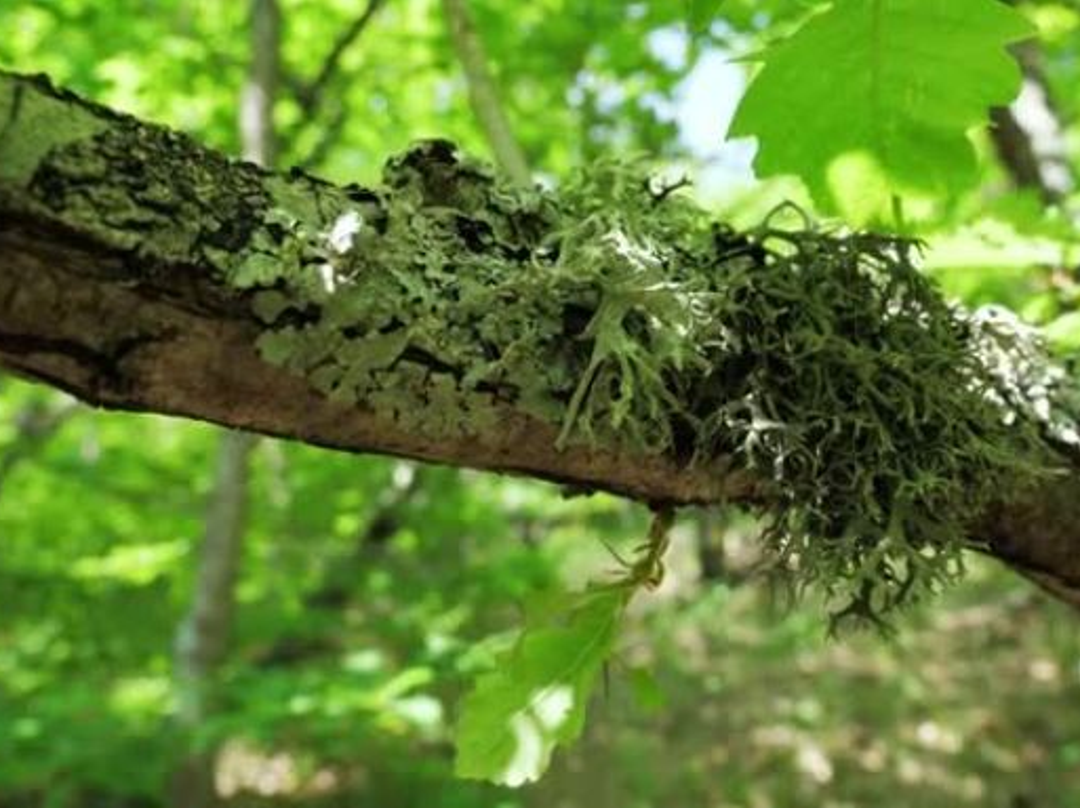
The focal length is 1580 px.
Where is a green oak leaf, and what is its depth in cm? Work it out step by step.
Pixel: (537, 689)
Opposite edges: (474, 779), (624, 583)
Apparent size = √((624 - 474)² + (779 - 583)²) = 247 px
Real size ≈ 7.0 cm
Distance from the camera = focal length × real size / apparent size = 1580 × 7.0 / 247 = 44.8 cm
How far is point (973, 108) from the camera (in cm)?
40.4
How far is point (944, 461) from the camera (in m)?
0.412
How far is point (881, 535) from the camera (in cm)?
40.5
